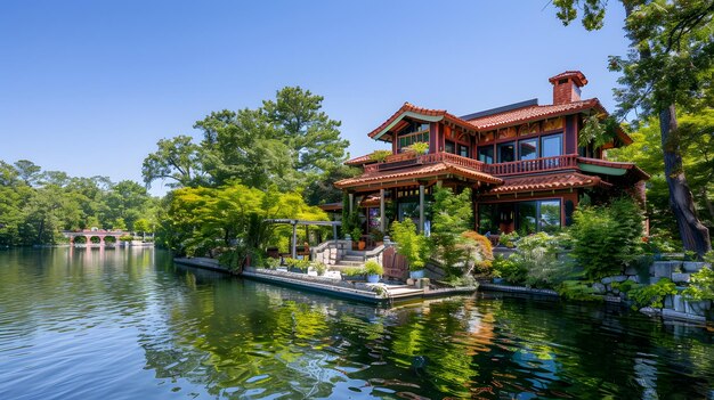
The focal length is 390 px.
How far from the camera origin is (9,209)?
5994cm

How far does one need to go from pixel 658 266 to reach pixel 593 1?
7.88 meters

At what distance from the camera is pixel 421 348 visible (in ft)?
25.7

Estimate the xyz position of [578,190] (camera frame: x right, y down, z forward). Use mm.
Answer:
(9959, -410, 17578)

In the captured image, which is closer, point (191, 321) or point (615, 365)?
point (615, 365)

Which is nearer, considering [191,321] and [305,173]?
[191,321]

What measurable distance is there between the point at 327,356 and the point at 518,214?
15033 mm

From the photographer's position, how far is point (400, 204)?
22000 mm

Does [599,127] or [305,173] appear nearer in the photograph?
[599,127]

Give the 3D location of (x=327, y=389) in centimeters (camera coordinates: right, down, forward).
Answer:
(-43, 282, 583)

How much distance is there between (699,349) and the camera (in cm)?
783

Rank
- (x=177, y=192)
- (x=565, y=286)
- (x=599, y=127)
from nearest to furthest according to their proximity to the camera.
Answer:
(x=599, y=127)
(x=565, y=286)
(x=177, y=192)

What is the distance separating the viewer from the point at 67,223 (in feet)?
227

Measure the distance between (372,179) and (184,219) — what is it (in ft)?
64.5

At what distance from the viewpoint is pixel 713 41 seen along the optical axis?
832 centimetres

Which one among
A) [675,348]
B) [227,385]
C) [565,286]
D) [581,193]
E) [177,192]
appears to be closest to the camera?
[227,385]

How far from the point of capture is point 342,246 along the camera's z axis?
2003 cm

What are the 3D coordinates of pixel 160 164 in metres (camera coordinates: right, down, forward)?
(-23.74, -4.27, 47.25)

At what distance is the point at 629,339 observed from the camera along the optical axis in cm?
856

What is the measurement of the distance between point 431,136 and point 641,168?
11.1 m

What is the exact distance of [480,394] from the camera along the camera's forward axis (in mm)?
5598

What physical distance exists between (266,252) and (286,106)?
22129 mm

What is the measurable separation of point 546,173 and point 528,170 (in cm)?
93
